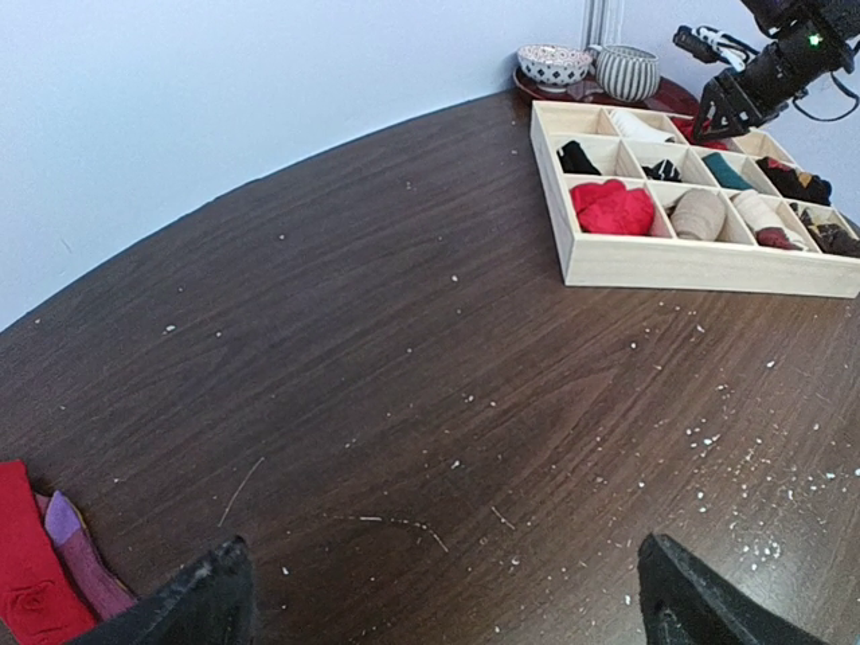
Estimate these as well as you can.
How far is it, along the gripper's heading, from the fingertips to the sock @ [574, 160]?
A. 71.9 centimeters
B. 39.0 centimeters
B
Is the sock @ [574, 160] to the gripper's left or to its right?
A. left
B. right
B
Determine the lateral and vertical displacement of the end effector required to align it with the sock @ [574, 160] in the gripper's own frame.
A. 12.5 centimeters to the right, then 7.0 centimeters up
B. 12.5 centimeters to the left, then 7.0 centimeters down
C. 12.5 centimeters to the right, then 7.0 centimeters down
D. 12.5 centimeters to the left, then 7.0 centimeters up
A
